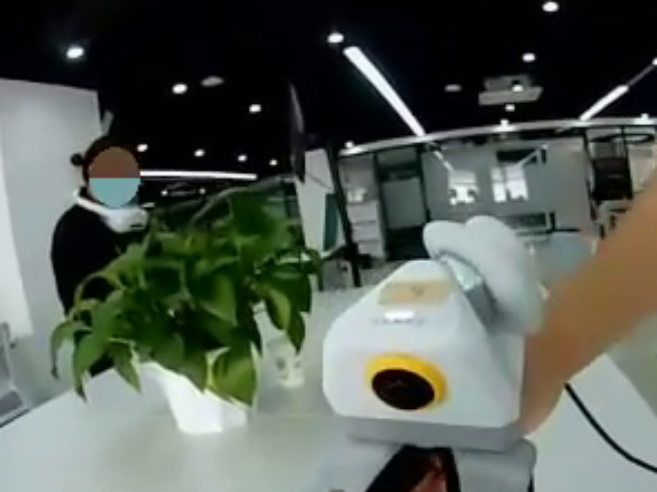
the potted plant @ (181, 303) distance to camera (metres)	0.559
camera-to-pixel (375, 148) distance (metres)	5.729
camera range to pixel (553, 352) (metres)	0.219
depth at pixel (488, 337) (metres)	0.154
